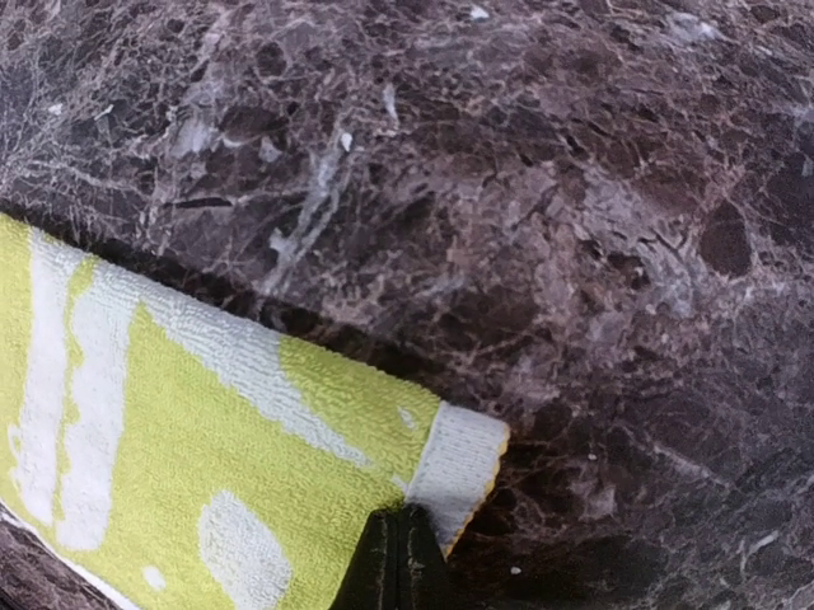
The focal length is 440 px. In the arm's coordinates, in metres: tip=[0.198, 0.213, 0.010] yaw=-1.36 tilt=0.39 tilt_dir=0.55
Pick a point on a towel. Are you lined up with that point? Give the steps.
Towel: at (201, 458)
Where the gripper would land: (399, 518)
Offset right in the picture ≈ -0.049 m
Offset up in the picture ≈ 0.014 m
Picture right, in the arm's axes = (cos(yaw), sin(yaw)) = (cos(-1.36), sin(-1.36)) = (0.209, -0.978)
Picture up, in the arm's axes = (-sin(yaw), cos(yaw)) = (0.978, 0.209)
Move = offset right * picture right + offset up * picture up = -0.049 * (0.209, -0.978) + 0.014 * (0.978, 0.209) = (0.003, 0.051) m
New position = tip + move = (0.198, 0.213) + (0.003, 0.051) = (0.201, 0.264) m
Distance to move = sqrt(0.003^2 + 0.051^2) = 0.051 m
Lined up (within 0.02 m)? 0.051 >= 0.02, so no
